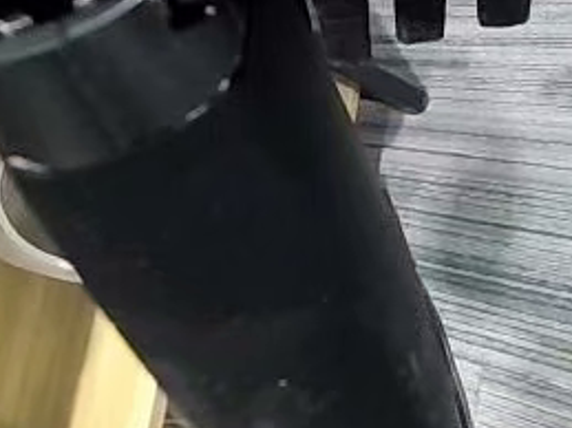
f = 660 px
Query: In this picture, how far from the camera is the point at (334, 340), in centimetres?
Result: The camera is 7.8 centimetres from the point at (334, 340).
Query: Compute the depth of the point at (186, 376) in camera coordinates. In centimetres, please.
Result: The camera is 7.8 centimetres from the point at (186, 376).
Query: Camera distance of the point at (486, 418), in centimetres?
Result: The point at (486, 418) sits about 65.6 centimetres away.
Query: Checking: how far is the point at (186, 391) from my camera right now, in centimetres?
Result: About 8.0 centimetres from the camera.
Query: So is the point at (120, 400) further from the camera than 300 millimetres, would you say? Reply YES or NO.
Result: YES
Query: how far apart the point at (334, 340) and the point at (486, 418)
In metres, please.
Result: approx 0.633 metres
